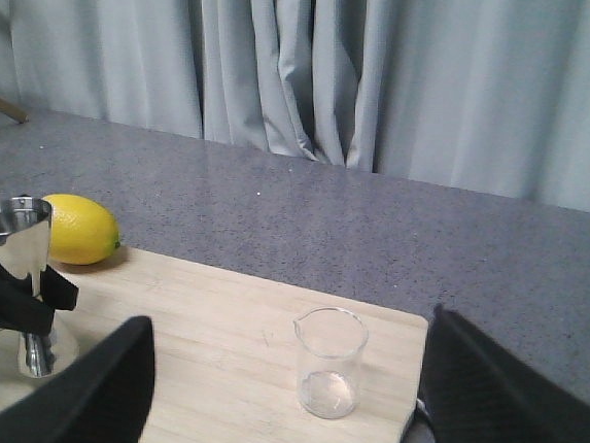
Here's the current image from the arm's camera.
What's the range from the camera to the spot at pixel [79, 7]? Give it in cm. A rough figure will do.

around 81 centimeters

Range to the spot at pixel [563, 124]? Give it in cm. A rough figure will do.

around 63 centimeters

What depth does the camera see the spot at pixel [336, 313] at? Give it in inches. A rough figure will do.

around 14 inches

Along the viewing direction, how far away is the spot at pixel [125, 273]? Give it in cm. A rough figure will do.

around 48 centimeters

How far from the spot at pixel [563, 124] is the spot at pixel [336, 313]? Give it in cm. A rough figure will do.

around 45 centimeters

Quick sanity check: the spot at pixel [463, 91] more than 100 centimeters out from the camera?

no

